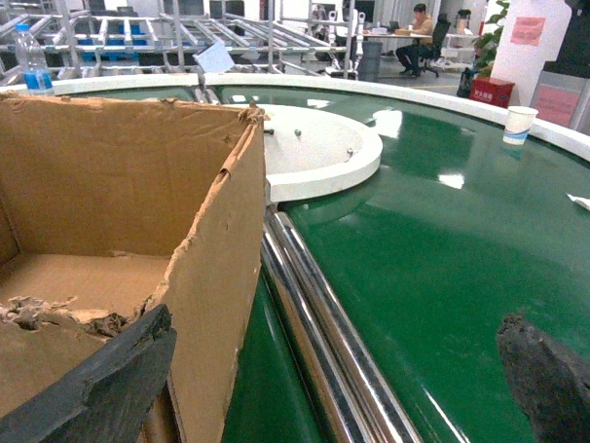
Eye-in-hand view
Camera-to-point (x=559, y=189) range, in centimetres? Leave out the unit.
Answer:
80.2
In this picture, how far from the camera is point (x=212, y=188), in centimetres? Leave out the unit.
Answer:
22.8
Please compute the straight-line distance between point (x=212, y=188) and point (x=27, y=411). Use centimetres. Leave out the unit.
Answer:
17.1
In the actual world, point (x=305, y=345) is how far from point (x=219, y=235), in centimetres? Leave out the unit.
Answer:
20.5
